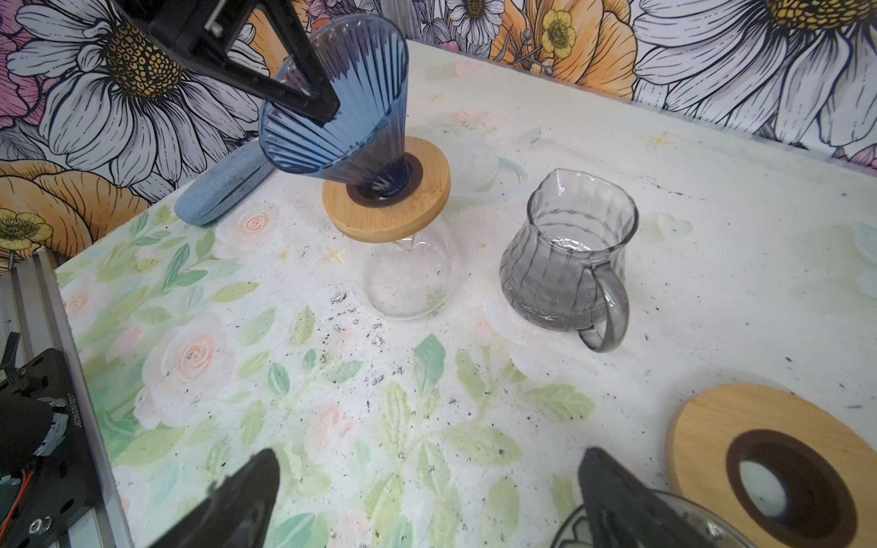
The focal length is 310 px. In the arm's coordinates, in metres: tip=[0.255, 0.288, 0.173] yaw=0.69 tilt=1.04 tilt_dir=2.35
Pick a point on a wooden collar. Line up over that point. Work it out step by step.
Wooden collar: pixel (386, 209)
Going straight down, the gripper lands at: (460, 485)
Gap right in the image ≈ -0.036 m
Gap up in the image ≈ 0.154 m
Image right, in the arm's axes = (cos(yaw), sin(yaw)) = (cos(0.69), sin(0.69)) = (0.771, 0.637)
Image up, in the arm's axes = (-sin(yaw), cos(yaw)) = (-0.637, 0.771)
Move = gap right · image right + gap up · image up = -0.036 · (0.771, 0.637) + 0.154 · (-0.637, 0.771) = (-0.126, 0.096) m
Target = tip + move = (0.255, 0.288) + (-0.126, 0.096) = (0.129, 0.384) m
Distance to move = √((-0.126)² + 0.096²) = 0.158 m
Lined up to begin with (within 0.02 m)? 0.158 ≥ 0.02, so no
